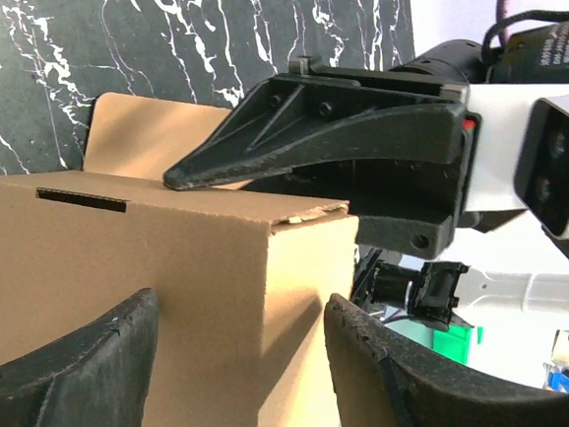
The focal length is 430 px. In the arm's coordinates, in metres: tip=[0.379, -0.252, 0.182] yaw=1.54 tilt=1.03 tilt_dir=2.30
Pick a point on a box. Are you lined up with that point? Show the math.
Box: at (242, 255)
Spot straight below the gripper: (238, 291)
Error right in the image: about -0.013 m
Error up in the image: about 0.019 m
Image right, in the arm's axes = (cos(yaw), sin(yaw)) = (cos(1.54), sin(1.54)) = (0.031, 1.000)
Image up, in the arm's axes = (-sin(yaw), cos(yaw)) = (-1.000, 0.031)
Move = error right * image right + error up * image up = -0.013 * (0.031, 1.000) + 0.019 * (-1.000, 0.031) = (-0.019, -0.012) m
Goal = tip + move = (0.379, -0.252) + (-0.019, -0.012) = (0.360, -0.264) m
Length of the move = sqrt((-0.019)^2 + (-0.012)^2) = 0.022 m
Lined up (within 0.02 m)? 0.022 >= 0.02, so no
